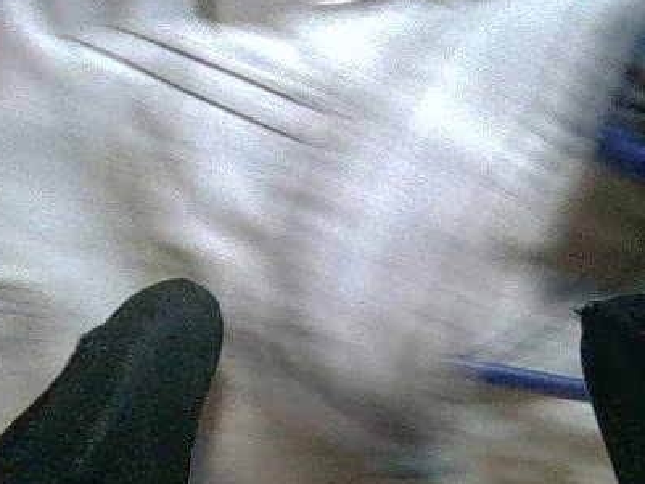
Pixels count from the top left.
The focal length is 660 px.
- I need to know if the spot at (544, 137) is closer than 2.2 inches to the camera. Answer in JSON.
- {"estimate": false}
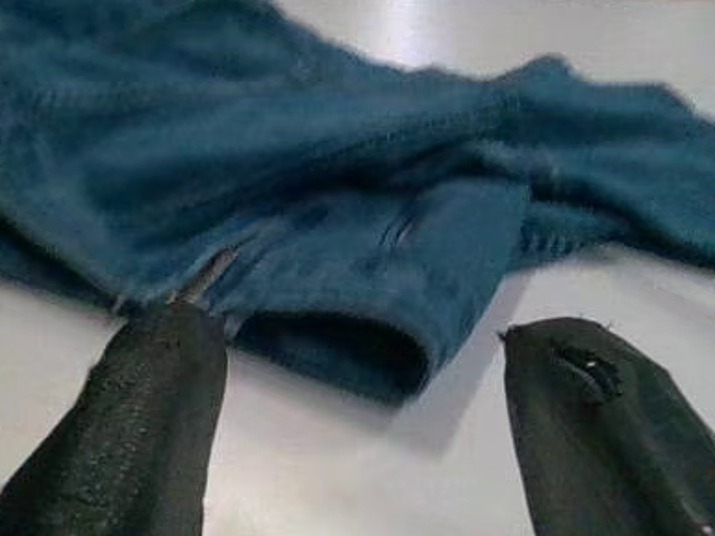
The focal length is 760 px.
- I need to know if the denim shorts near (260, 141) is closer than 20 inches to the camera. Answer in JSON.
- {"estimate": true}
